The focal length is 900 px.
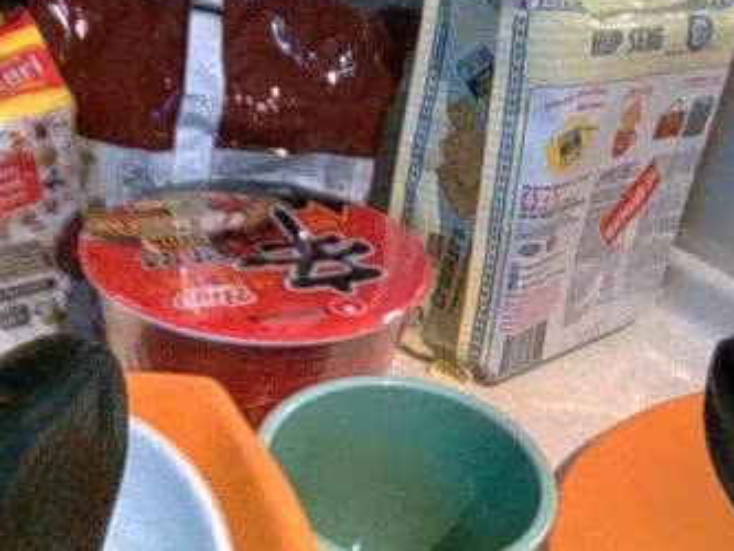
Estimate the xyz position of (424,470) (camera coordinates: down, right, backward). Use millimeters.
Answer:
(63, 19, -289)

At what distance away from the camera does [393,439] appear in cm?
28.8

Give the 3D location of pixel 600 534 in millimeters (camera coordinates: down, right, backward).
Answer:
(96, 87, -330)

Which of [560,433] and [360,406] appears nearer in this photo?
[360,406]

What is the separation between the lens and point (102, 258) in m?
0.324

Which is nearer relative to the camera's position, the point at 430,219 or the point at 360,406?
the point at 360,406

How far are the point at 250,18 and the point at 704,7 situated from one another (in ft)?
0.654

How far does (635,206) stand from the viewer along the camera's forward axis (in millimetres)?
431

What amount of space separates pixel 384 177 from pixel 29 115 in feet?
0.539

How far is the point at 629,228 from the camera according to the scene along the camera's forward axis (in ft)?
1.430

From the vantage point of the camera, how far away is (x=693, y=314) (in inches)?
19.48

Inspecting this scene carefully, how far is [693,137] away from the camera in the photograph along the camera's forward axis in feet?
1.425

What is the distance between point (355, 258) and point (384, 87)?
0.105m

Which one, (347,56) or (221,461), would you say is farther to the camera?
(347,56)

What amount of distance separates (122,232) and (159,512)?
156mm

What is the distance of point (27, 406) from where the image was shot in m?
0.077

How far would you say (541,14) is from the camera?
1.140 feet

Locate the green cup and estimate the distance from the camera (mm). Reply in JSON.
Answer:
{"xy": [408, 508], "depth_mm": 295}
